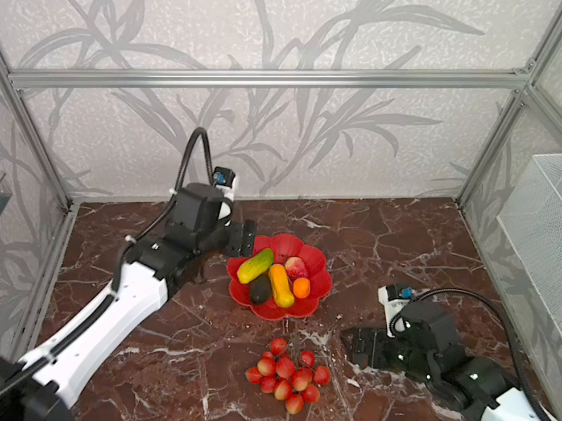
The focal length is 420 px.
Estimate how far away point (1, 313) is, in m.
0.97
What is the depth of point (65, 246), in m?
1.15
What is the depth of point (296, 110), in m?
1.06
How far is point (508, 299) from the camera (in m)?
1.08
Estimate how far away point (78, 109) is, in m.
1.04
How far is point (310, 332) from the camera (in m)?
0.97
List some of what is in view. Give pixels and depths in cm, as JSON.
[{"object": "small fake orange", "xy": [301, 287], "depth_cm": 99.8}, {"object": "aluminium frame crossbar", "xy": [451, 78], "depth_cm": 98.7}]
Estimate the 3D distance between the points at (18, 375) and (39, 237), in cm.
82.4
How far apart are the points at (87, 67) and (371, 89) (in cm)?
67.2
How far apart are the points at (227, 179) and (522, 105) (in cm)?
79.0
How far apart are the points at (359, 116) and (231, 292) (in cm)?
55.5
